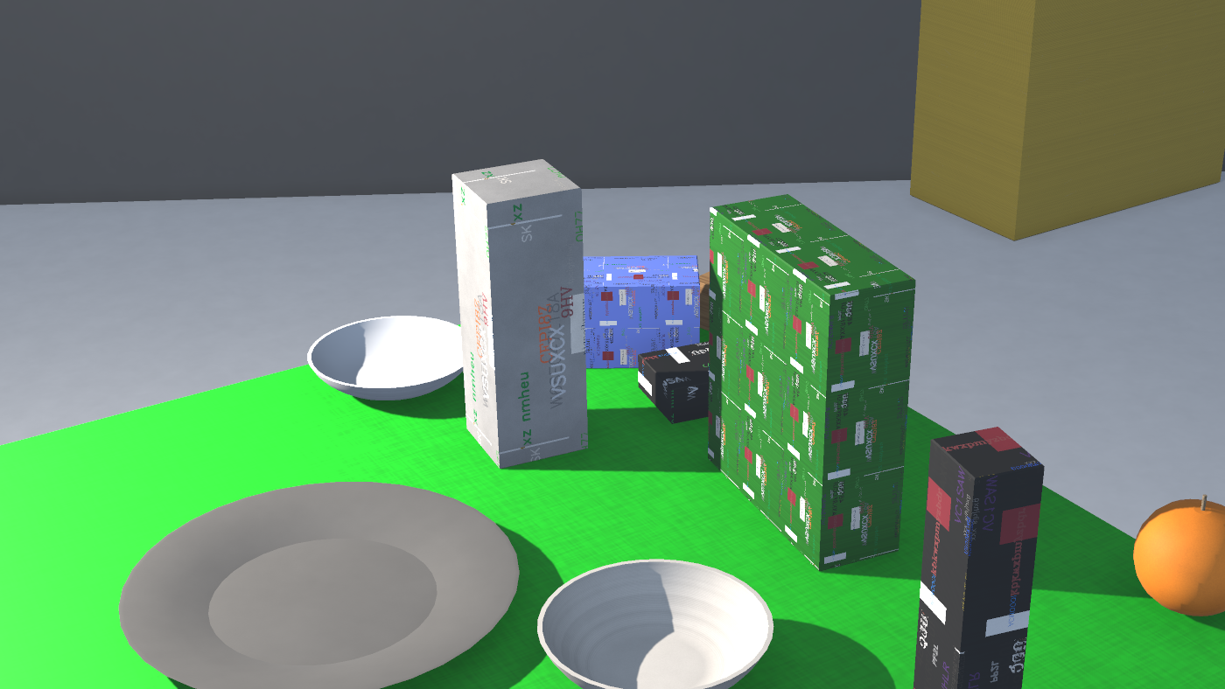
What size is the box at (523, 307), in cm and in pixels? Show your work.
Physical size ≈ 21.6 cm
Edges: (515, 163), (532, 460)
Size in the image = sqrt((532 - 515)^2 + (460 - 163)^2) = 297 px
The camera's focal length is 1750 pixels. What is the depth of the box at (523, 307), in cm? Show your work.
Depth = focal length * physical size / size in the image = 1750 * 21.6 / 297 = 127.3 cm
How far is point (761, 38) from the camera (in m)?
4.191
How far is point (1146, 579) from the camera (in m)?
1.078
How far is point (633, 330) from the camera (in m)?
1.401
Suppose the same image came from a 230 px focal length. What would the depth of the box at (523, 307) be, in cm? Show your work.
Depth = focal length * physical size / size in the image = 230 * 21.6 / 297 = 16.7 cm
